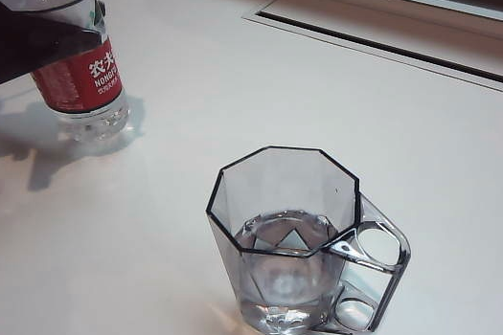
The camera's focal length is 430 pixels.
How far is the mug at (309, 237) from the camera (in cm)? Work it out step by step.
Actual span ≈ 12.1 cm
Edge pixels: (277, 146), (344, 334)
Span in the image = √((344 - 277)² + (334 - 146)²) = 200 px
Depth = focal length × actual span / span in the image = 430 × 12.1 / 200 = 26.0 cm
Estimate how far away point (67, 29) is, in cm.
30.8
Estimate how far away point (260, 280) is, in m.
0.219
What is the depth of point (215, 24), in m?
0.584
